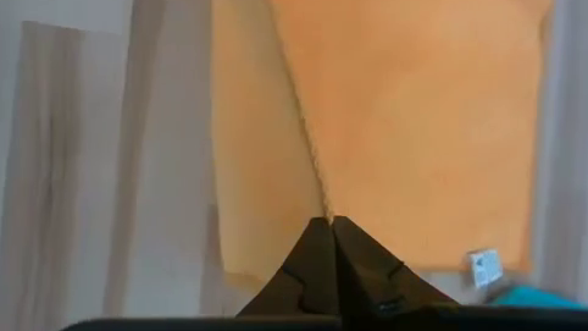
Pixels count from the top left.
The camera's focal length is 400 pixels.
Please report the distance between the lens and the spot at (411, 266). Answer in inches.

Close to 9.1 inches.

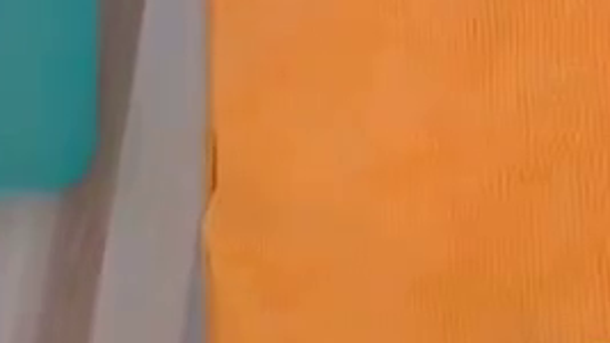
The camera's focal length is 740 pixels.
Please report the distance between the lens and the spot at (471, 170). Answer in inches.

Close to 8.2 inches.

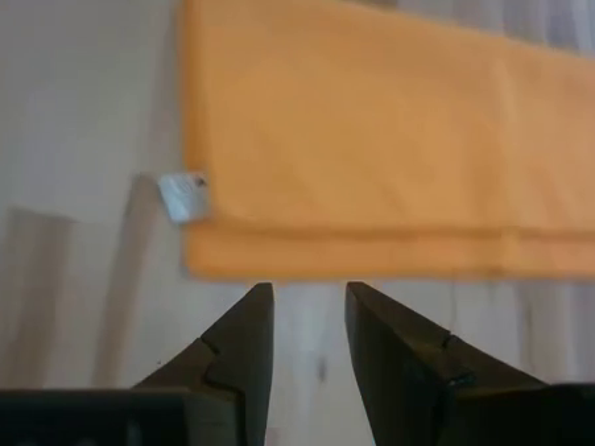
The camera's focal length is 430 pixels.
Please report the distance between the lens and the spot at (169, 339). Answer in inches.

Close to 6.9 inches.

